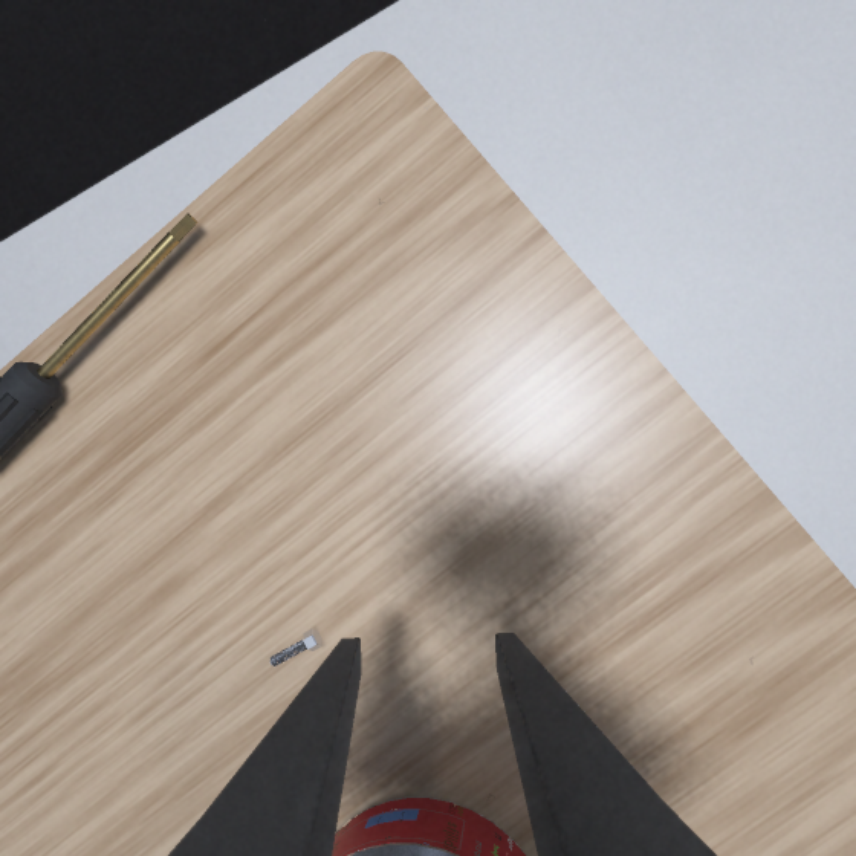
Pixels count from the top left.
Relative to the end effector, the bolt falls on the left.
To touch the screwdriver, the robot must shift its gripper 14 cm to the left, 6 cm up and 9 cm forward.
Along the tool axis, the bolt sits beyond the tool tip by 7 cm.
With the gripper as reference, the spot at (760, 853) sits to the right.
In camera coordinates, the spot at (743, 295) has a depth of 21 cm.
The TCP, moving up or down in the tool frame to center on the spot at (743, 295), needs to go 9 cm up.
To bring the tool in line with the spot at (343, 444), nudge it left.
